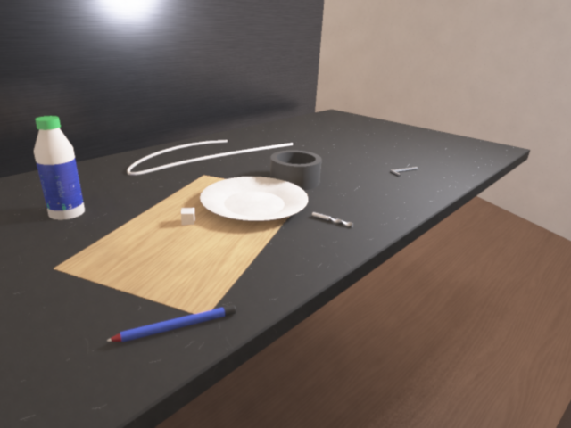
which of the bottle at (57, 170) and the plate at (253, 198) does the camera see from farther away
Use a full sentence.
Of the bottle at (57, 170) and the plate at (253, 198), the more remote from the camera is the plate.
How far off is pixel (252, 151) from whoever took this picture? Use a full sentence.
Relative to the camera, pixel (252, 151) sits at a depth of 95.9 cm.
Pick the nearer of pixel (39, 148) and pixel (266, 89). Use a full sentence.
From the camera's viewpoint, the closer of pixel (39, 148) and pixel (266, 89) is pixel (39, 148).
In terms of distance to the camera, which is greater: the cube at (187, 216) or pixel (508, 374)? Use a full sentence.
In this photo, of the cube at (187, 216) and pixel (508, 374), the more distant one is pixel (508, 374).
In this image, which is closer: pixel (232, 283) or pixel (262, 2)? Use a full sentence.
Looking at pixel (232, 283) and pixel (262, 2), the camera sits closer to pixel (232, 283).
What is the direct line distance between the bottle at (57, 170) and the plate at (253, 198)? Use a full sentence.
The actual distance between the bottle at (57, 170) and the plate at (253, 198) is close to 30.9 cm.
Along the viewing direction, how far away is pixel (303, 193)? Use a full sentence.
From where the picture was taken, pixel (303, 193) is about 69.7 cm away.
